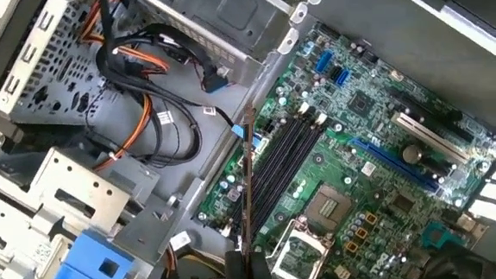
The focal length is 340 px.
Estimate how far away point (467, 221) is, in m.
0.344
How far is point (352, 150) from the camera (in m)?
0.351
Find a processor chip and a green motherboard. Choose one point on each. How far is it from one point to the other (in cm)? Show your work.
Processor chip: at (329, 206), depth ~ 36.9 cm
Green motherboard: at (393, 169), depth ~ 36.3 cm
Gap in the image plane ~ 7.8 cm
Depth gap = 36.9 - 36.3 = 0.6 cm
Straight-line distance = sqrt(gap in the image plane**2 + depth gap**2) = sqrt(7.8**2 + 0.6**2) = 7.8 cm
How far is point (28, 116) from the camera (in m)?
0.247
